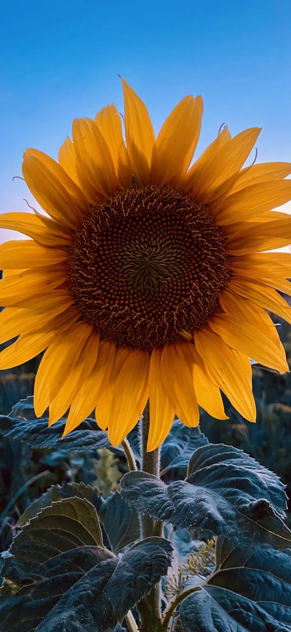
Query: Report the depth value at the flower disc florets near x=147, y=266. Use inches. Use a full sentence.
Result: In this image, the depth of the flower disc florets near x=147, y=266 is roughly 24.4 in.
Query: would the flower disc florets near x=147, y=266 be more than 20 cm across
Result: No
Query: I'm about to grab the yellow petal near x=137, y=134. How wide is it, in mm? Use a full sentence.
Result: The width across the yellow petal near x=137, y=134 works out to 19 mm.
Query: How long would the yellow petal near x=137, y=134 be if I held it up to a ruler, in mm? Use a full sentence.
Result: Physically, the yellow petal near x=137, y=134 is about 77 mm in length.
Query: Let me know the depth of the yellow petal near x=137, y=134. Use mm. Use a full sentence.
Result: Seen from the camera, the yellow petal near x=137, y=134 lies at a depth of 591 mm.
